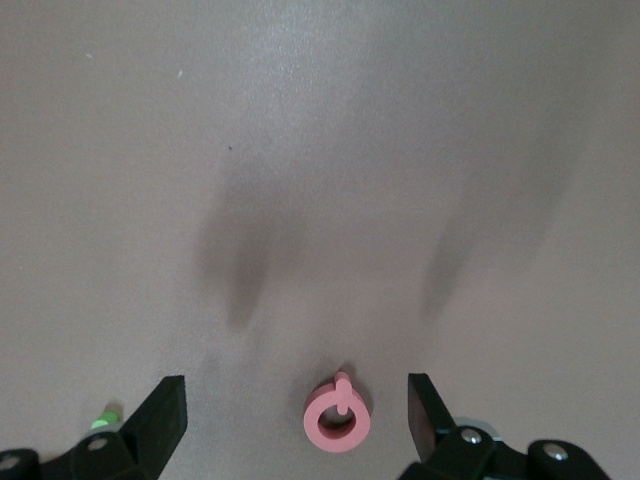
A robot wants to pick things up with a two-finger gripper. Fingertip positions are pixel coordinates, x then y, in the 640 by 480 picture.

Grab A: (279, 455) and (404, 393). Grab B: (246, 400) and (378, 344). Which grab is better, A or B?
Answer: A

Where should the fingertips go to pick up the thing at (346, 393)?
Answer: [[282, 420], [389, 406]]

